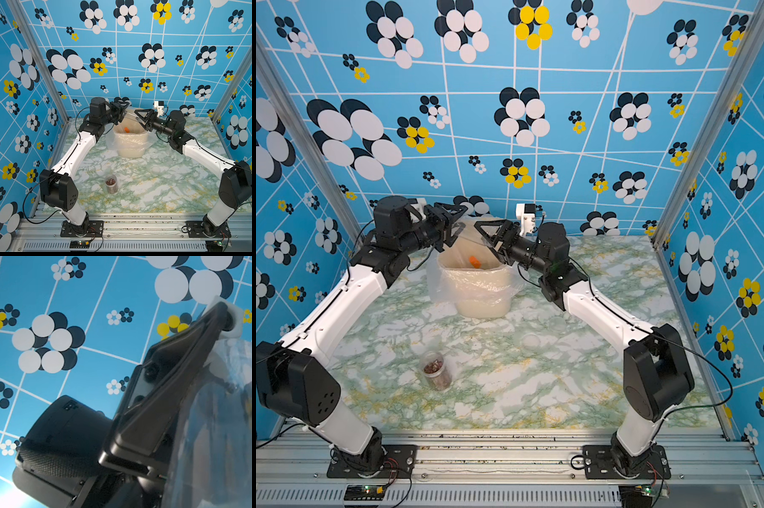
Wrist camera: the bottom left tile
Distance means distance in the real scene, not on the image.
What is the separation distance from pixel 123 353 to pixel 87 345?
0.274ft

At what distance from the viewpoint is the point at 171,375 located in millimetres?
142

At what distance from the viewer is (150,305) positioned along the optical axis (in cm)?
66.6

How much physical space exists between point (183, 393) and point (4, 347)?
0.69m

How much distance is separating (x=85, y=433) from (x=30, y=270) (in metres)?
0.59

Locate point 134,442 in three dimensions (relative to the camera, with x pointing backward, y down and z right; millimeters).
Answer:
(-158, 28, 6)

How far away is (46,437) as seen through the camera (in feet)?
0.79

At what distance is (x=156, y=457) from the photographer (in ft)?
0.53

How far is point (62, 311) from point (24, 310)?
0.275 ft

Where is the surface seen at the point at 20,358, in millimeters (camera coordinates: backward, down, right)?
(-762, -57, -222)

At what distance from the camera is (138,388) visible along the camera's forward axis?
0.18 meters

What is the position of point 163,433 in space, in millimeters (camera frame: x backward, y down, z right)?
(-152, 24, 20)

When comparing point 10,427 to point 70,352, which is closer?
point 70,352

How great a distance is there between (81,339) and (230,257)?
39.1 centimetres

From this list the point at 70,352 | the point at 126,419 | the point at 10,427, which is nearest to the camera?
the point at 126,419

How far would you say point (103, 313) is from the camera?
69.9cm

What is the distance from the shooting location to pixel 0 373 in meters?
0.78

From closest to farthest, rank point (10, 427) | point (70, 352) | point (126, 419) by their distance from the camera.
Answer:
point (126, 419) → point (70, 352) → point (10, 427)

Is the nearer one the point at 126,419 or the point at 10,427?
the point at 126,419

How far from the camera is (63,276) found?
71.5 cm

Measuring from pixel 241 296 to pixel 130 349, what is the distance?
286mm

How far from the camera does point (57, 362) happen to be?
29.14 inches
